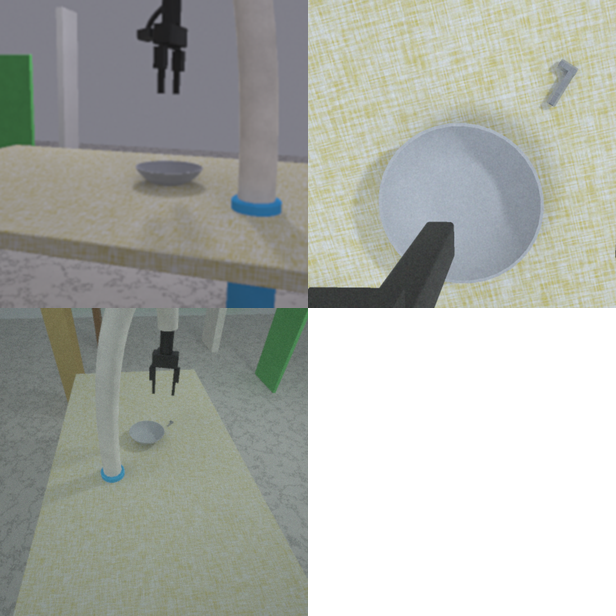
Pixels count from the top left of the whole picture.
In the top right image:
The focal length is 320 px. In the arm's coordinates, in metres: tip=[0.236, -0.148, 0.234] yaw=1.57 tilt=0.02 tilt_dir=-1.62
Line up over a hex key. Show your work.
Hex key: at (562, 82)
Spot straight below the gripper: (525, 165)
Offset right in the image ≈ 0.036 m
Offset up in the image ≈ 0.078 m
Image right, in the arm's axes = (cos(yaw), sin(yaw)) = (cos(1.57), sin(1.57)) = (0.001, 1.000)
Image up, in the arm's axes = (-sin(yaw), cos(yaw)) = (-1.000, 0.001)
Move = offset right × image right + offset up × image up = 0.036 × (0.001, 1.000) + 0.078 × (-1.000, 0.001) = (-0.078, 0.036) m
New position = tip + move = (0.236, -0.148) + (-0.078, 0.036) = (0.158, -0.112) m
Distance to move = √((-0.078)² + 0.036²) = 0.086 m
Lined up before the move (within 0.02 m)? 0.086 ≥ 0.02, so no
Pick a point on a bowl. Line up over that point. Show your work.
Bowl: at (466, 196)
Spot straight below the gripper: (525, 165)
Offset right in the image ≈ -0.061 m
Offset up in the image ≈ -0.038 m
Image right, in the arm's axes = (cos(yaw), sin(yaw)) = (cos(1.57), sin(1.57)) = (0.001, 1.000)
Image up, in the arm's axes = (-sin(yaw), cos(yaw)) = (-1.000, 0.001)
Move = offset right × image right + offset up × image up = -0.061 × (0.001, 1.000) + (-0.038) × (-1.000, 0.001) = (0.038, -0.061) m
New position = tip + move = (0.236, -0.148) + (0.038, -0.061) = (0.274, -0.209) m
Distance to move = √(0.038² + (-0.061)²) = 0.072 m
Lined up before the move (within 0.02 m)? 0.072 ≥ 0.02, so no
